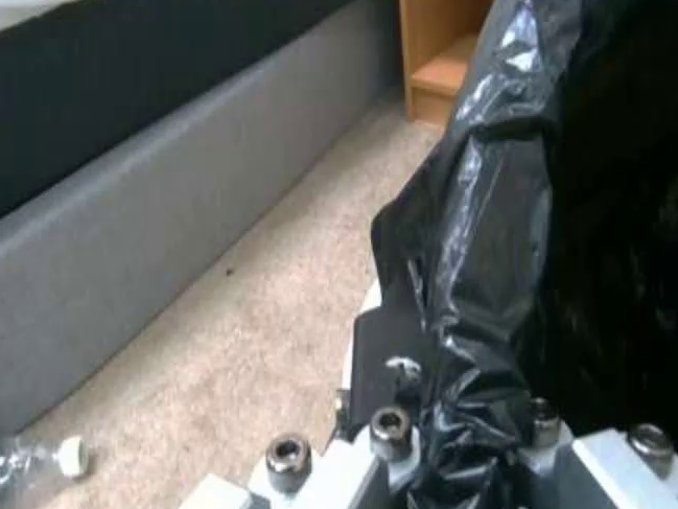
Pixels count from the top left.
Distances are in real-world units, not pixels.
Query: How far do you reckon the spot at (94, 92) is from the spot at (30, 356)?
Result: 9.3 inches.
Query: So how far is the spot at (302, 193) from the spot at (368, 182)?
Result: 4.3 inches.
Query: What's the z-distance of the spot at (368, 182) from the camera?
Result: 32.5 inches.
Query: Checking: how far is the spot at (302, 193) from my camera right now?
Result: 33.1 inches.
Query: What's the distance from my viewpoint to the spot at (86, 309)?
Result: 24.2 inches.
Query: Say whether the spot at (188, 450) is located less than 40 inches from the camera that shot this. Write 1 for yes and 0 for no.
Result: 1
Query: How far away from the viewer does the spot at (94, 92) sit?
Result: 22.5 inches.
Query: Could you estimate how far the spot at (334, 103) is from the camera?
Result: 34.8 inches.
